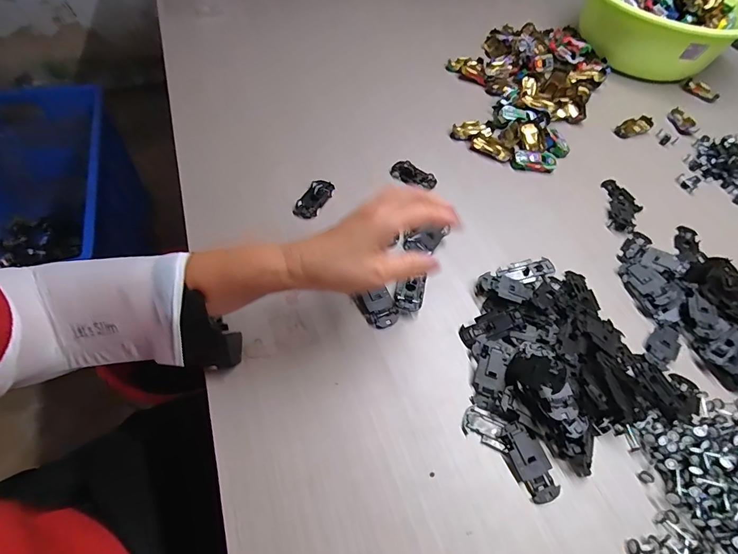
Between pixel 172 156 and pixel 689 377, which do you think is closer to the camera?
pixel 689 377

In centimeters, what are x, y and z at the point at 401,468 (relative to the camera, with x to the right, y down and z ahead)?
(2.7, 16.4, 34.1)

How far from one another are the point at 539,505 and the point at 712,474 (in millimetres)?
154

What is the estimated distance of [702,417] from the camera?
0.387 metres

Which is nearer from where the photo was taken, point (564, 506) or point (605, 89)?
point (564, 506)

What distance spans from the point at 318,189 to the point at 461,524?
1.276ft

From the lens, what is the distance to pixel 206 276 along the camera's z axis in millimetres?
316

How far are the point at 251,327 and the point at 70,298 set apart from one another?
15.3 cm

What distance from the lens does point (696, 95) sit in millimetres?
763

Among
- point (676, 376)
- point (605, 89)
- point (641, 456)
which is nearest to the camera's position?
point (641, 456)

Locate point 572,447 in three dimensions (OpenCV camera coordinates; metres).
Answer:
(0.179, 0.150, 0.350)

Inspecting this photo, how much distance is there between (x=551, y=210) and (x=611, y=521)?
1.207 ft

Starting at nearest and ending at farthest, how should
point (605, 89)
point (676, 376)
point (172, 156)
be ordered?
1. point (676, 376)
2. point (605, 89)
3. point (172, 156)

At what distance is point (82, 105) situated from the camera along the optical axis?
3.890 feet

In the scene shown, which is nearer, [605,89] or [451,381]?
[451,381]

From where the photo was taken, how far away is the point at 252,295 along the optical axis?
334mm

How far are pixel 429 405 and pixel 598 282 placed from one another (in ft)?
0.888

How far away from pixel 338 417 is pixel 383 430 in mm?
42

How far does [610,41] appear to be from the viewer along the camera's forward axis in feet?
2.453

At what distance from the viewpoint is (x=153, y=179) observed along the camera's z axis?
143.0 cm

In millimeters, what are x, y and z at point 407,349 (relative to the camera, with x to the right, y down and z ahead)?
(39, 74, 405)

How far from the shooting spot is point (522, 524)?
0.325 metres

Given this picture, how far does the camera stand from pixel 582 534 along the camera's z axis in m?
0.326
